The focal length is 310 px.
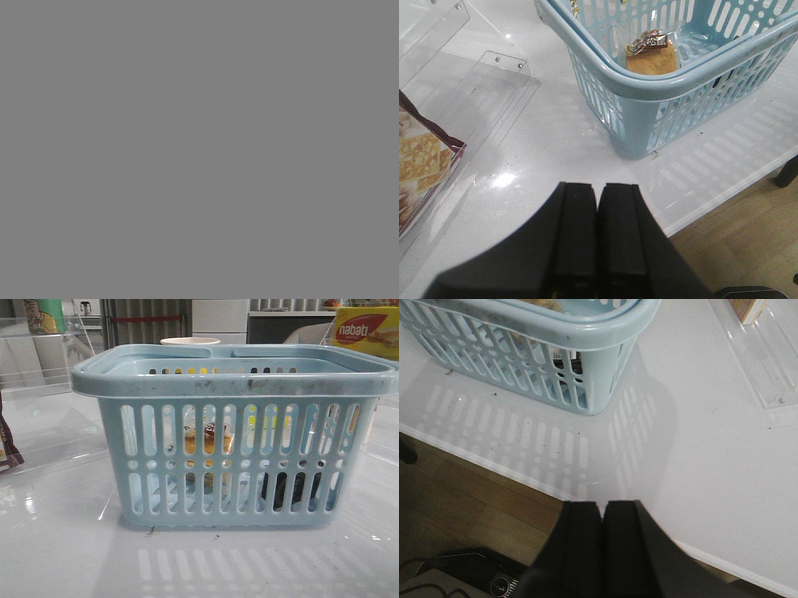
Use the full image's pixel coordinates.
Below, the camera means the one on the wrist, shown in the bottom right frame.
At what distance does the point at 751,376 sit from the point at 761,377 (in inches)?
0.53

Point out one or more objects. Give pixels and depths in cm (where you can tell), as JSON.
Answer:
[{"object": "tissue", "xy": [555, 352]}, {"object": "basket", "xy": [586, 337], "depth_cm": 21.6}]

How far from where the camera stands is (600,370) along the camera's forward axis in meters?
0.29

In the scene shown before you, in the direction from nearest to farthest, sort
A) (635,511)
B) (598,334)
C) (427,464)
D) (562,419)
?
(635,511) < (598,334) < (562,419) < (427,464)

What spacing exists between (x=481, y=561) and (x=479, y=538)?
78mm

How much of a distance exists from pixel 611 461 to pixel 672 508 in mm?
88

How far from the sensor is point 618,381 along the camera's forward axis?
16.57 inches

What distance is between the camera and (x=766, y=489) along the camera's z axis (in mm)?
358

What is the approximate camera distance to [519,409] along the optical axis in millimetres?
401

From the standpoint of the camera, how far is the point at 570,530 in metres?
0.09

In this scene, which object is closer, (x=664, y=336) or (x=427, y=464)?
(x=664, y=336)

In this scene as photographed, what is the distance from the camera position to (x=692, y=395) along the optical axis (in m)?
0.41

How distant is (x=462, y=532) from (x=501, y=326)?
1.06 meters

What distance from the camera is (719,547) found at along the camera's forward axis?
331mm

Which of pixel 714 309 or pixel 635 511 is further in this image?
pixel 714 309

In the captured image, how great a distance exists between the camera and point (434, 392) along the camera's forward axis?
16.20 inches

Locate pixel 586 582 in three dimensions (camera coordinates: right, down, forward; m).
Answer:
(-0.002, 0.032, 0.070)

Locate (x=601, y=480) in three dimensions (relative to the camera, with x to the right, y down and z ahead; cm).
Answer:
(0.6, 4.6, 36.2)
